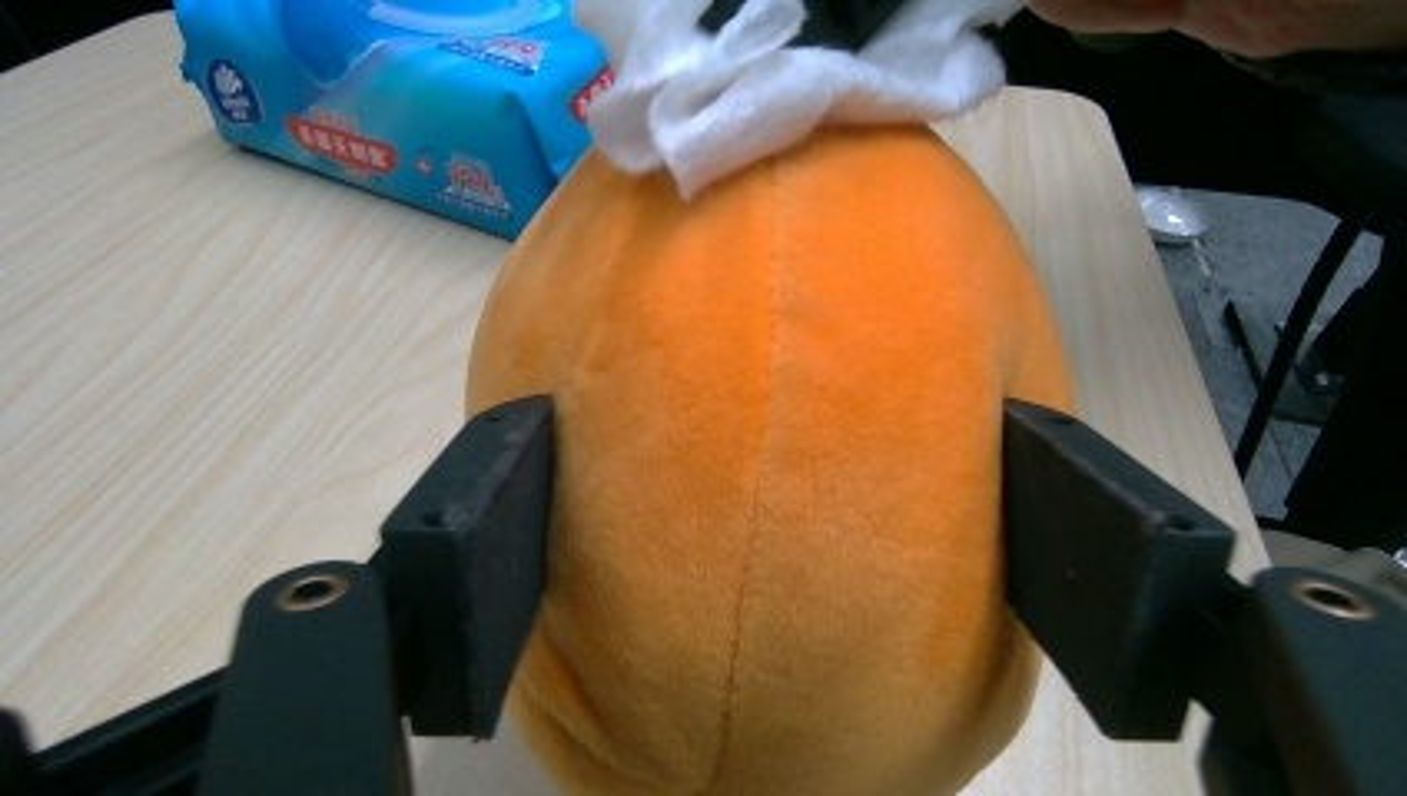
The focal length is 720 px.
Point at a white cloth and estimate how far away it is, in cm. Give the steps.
Position in the image: (715, 97)
Endpoints: (595, 99), (977, 99)
Size in the image = 977 − 595 = 382 px
Real size ≈ 5.2 cm
Distance from the camera = focal length × real size / size in the image = 720 × 5.2 / 382 = 9.8 cm
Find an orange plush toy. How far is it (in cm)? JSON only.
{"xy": [768, 310], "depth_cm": 7.8}
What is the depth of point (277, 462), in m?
0.21
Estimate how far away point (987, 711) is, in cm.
8.5
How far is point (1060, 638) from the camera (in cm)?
7.7
